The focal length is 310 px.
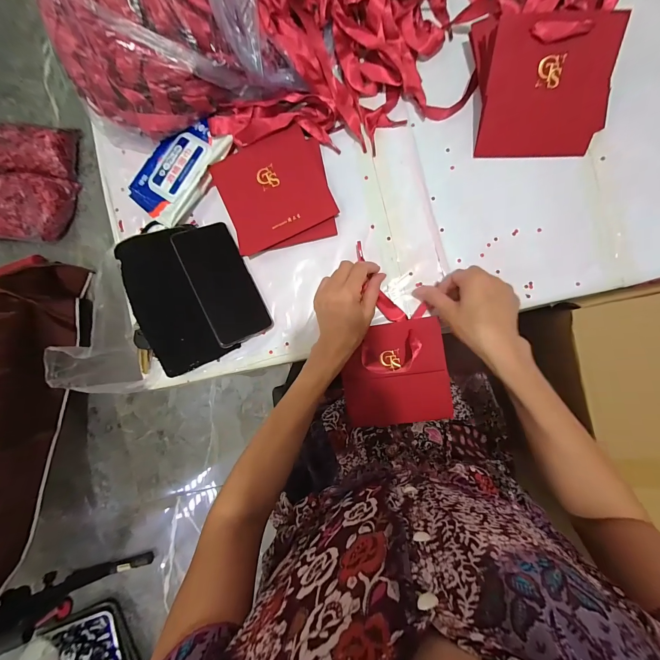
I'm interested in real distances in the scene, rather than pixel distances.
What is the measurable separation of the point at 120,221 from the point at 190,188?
0.426 feet

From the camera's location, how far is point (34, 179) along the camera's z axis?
1180 mm

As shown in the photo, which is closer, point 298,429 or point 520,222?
point 298,429

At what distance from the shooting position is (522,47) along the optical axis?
0.358 meters

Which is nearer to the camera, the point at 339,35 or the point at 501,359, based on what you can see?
the point at 501,359

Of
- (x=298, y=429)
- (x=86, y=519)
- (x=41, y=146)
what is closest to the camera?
(x=298, y=429)

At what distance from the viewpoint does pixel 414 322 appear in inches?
15.96

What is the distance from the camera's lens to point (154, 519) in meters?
1.333

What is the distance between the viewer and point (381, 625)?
0.585ft

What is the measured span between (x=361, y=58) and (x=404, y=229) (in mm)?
247

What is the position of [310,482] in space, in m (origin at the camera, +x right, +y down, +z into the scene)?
(-0.026, 0.206, 0.416)

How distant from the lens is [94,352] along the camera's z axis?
504 mm

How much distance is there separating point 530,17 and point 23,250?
182.1 centimetres

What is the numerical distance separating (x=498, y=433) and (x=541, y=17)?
553 millimetres

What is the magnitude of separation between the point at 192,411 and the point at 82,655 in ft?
3.252

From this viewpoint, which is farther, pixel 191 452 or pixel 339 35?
pixel 191 452

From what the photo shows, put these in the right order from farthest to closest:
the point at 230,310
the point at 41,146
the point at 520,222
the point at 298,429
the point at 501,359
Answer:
1. the point at 41,146
2. the point at 230,310
3. the point at 520,222
4. the point at 298,429
5. the point at 501,359

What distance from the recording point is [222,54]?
36.7cm

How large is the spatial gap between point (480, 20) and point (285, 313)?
1.455ft

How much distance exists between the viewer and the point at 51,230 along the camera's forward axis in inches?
48.29

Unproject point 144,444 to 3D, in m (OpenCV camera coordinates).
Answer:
(-0.767, 0.472, 1.268)

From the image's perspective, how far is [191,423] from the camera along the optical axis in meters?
1.332

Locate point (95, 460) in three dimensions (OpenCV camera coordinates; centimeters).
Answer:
(-105.0, 58.5, 137.4)
